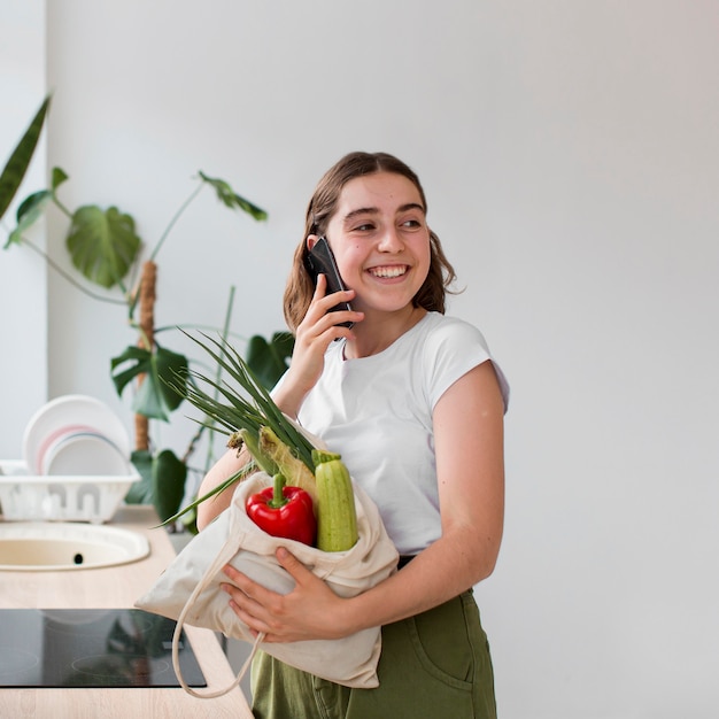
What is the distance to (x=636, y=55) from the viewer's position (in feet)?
11.2

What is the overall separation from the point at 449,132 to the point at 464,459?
244 cm

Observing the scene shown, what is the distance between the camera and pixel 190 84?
3166mm

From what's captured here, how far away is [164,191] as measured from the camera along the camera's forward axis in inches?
124

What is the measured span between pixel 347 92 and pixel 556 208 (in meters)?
0.82

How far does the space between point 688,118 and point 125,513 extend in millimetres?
2297

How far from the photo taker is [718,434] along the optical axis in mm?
3434

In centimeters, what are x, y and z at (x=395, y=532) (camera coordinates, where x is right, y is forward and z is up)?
(4, 118, -21)

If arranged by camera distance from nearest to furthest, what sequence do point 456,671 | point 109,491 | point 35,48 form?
point 456,671 < point 109,491 < point 35,48

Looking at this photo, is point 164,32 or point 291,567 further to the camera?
point 164,32

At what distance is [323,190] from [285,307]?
23 centimetres

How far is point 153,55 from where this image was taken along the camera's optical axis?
313 cm

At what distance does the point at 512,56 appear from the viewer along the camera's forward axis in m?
3.40

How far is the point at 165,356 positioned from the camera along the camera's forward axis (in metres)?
2.72

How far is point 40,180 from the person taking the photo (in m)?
3.00

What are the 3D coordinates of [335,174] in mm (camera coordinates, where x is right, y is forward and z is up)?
(-32, 1359, 253)

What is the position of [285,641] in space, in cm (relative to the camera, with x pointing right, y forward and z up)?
(-8, 103, -29)

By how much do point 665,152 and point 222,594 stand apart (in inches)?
112

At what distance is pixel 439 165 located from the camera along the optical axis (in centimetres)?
338

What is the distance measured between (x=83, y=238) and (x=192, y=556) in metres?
2.20

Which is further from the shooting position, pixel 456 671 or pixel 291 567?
pixel 456 671

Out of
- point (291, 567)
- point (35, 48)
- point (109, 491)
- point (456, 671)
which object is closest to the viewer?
point (291, 567)
